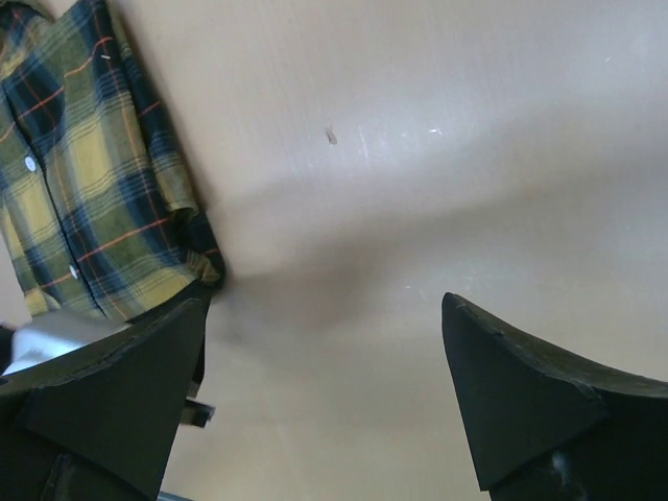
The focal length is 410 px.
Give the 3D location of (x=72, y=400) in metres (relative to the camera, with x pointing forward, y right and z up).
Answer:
(0.077, -0.048, -0.028)

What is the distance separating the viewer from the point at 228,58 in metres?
0.277

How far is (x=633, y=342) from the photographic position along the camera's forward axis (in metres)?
0.205

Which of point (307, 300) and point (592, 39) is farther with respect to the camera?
point (307, 300)

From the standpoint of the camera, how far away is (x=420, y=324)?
26.0 cm

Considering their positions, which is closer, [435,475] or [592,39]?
[592,39]

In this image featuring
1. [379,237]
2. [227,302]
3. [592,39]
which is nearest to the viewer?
[592,39]

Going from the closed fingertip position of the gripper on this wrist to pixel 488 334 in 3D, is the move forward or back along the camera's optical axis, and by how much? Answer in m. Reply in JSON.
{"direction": "back", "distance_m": 0.044}

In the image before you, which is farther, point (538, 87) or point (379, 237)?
point (379, 237)

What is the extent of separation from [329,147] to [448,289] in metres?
0.112

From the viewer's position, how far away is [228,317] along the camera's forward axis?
34.2 cm

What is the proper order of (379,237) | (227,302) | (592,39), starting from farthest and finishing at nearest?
(227,302)
(379,237)
(592,39)

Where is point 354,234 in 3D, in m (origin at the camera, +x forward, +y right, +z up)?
(0.265, 0.014, 0.010)

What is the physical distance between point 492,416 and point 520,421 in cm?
1.6

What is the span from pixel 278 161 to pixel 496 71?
14.1 cm

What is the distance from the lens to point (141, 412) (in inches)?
4.05

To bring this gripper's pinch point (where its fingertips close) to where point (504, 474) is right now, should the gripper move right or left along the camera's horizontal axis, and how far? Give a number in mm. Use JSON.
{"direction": "right", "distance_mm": 45}

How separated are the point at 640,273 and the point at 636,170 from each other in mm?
49

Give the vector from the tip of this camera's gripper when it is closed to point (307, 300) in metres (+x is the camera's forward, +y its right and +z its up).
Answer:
(0.149, -0.013, -0.017)

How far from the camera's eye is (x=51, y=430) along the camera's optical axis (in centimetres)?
7.1

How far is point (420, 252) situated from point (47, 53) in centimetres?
30.6

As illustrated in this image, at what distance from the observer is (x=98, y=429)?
8.5cm

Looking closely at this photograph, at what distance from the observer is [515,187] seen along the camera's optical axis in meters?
0.211

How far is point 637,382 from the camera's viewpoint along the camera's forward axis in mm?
71

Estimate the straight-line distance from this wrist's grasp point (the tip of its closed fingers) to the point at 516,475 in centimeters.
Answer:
8.1

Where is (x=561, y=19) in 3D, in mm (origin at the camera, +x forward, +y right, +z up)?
(184, 102, 102)

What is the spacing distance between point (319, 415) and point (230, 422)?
0.344 ft
